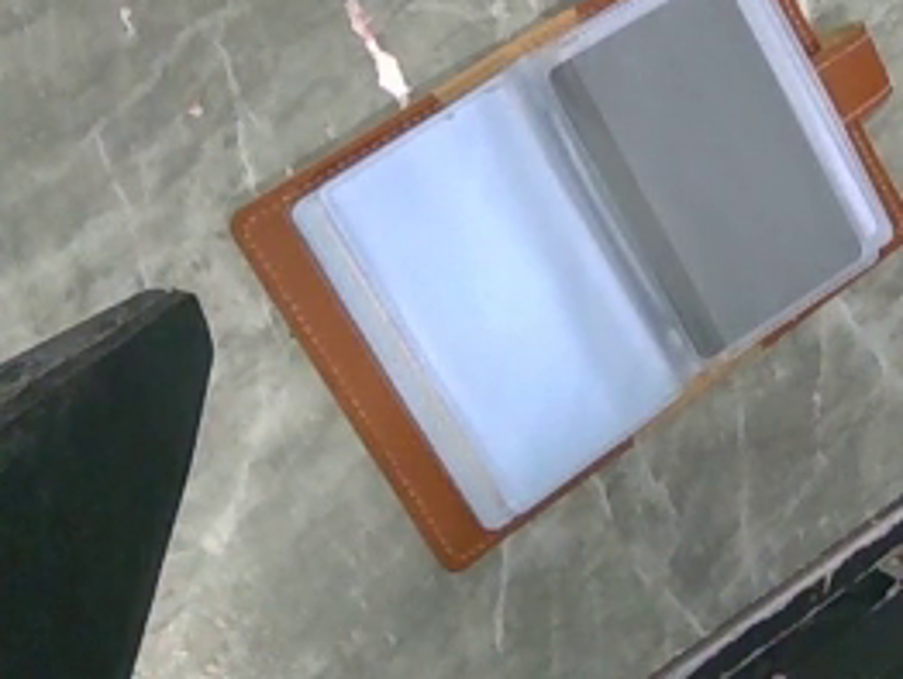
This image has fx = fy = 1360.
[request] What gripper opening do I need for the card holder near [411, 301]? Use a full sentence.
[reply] A grasp on the card holder near [411, 301] requires a jaw opening of about 10.2cm.
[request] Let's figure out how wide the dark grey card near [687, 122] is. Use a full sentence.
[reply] To grasp the dark grey card near [687, 122], the gripper must open about 5.5cm.
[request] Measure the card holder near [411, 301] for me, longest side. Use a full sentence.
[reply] The actual length of the card holder near [411, 301] is close to 17.0cm.
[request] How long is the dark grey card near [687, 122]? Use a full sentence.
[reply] The longest visible dimension of the dark grey card near [687, 122] is 8.5cm.
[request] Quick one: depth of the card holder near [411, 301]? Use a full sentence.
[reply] By my estimate, the card holder near [411, 301] is 31.9cm from the camera.
